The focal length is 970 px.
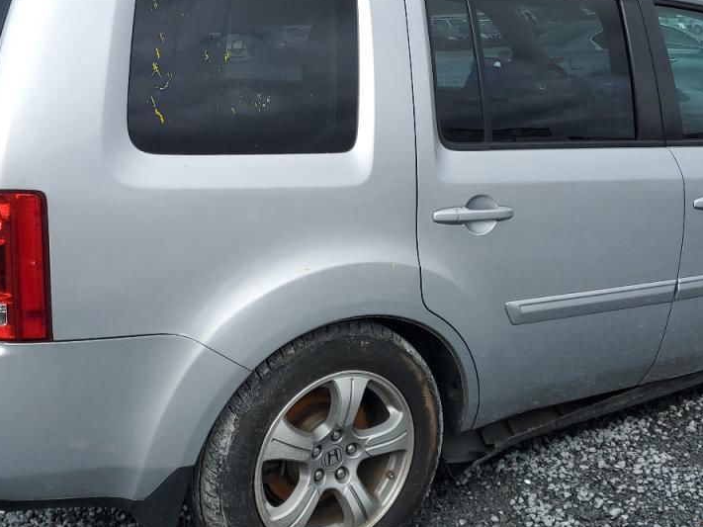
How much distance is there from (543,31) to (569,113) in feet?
0.89

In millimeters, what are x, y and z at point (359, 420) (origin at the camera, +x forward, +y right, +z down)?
(2826, 24, 454)

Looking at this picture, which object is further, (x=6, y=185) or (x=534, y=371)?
(x=534, y=371)

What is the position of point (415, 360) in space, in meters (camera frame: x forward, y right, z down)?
(2.77, 0.18, 0.27)

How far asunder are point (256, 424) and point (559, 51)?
1.51 m

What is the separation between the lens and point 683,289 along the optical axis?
335 centimetres

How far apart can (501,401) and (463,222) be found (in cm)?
66

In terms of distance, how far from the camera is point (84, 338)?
2268 millimetres

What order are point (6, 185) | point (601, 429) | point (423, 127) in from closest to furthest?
point (6, 185), point (423, 127), point (601, 429)

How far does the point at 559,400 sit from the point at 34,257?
1.83 m

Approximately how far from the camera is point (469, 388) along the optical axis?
2.96m

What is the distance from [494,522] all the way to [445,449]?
0.90ft

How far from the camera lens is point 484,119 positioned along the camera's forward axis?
2.86 m

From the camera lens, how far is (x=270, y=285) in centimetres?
243

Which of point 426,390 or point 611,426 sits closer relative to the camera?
point 426,390

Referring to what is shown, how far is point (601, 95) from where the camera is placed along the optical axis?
10.3ft

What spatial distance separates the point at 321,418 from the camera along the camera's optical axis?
2720 millimetres

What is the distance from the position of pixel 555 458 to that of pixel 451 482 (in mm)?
419

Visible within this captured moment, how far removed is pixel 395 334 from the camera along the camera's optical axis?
272 centimetres

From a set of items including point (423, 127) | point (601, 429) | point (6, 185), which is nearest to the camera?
point (6, 185)

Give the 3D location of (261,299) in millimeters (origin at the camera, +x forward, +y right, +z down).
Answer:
(2419, -221, 87)

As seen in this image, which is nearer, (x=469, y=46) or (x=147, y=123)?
(x=147, y=123)

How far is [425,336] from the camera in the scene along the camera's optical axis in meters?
2.86
